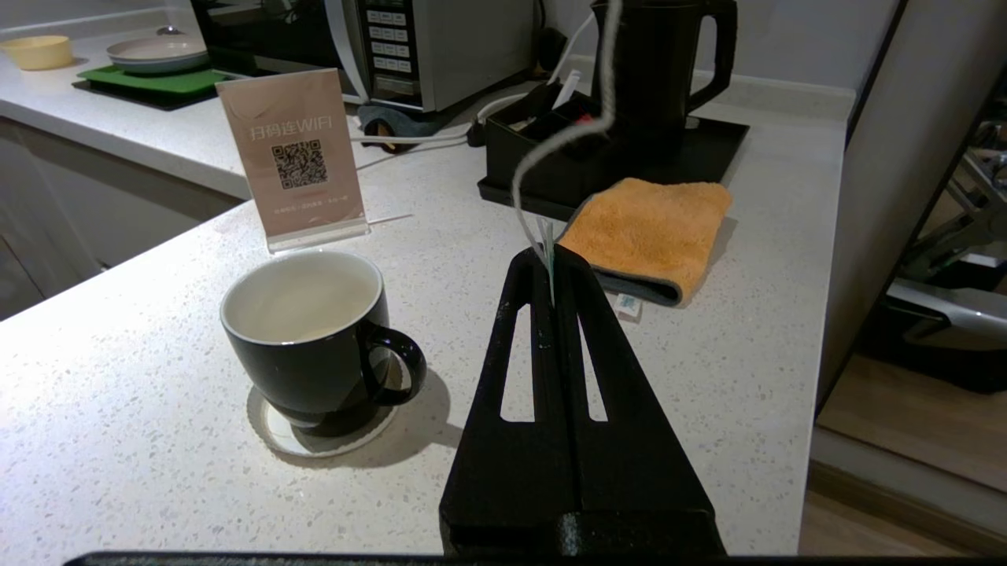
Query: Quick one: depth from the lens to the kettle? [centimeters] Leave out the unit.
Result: 59.1
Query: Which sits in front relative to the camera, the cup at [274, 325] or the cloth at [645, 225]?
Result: cup
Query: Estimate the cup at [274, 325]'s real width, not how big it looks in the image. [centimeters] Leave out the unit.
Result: 8.5
